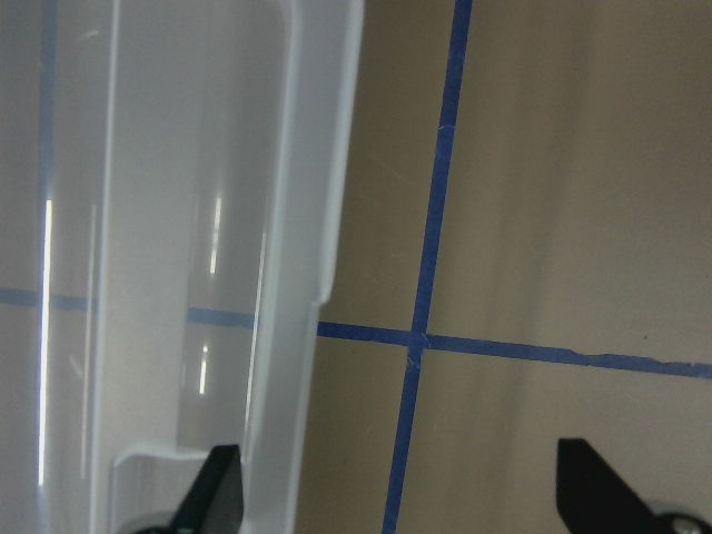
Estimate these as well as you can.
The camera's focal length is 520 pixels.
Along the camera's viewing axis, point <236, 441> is 35 centimeters out.
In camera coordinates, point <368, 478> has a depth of 36 centimeters.
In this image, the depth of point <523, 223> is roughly 33 centimeters.
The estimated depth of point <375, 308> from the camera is 34 centimeters.
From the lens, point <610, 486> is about 12 centimeters away.
